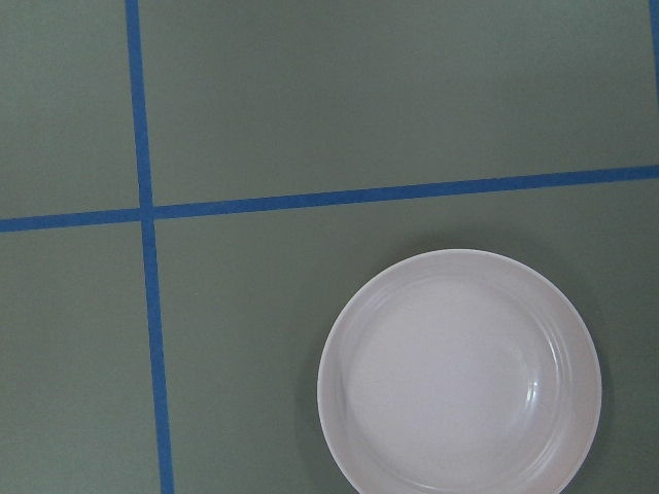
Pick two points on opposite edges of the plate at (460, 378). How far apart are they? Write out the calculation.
Physical span: about 19.8 cm
Opposite edges: (319, 371), (599, 371)
Span in pixels = 599 - 319 = 280 px
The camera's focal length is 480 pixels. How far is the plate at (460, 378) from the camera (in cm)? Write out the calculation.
Depth = focal length * physical span / span in pixels = 480 * 19.8 / 280 = 33.9 cm
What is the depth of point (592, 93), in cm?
36.7
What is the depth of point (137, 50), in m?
0.37
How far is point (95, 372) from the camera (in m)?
0.37
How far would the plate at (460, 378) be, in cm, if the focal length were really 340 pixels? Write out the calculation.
Depth = focal length * physical span / span in pixels = 340 * 19.8 / 280 = 24.0 cm
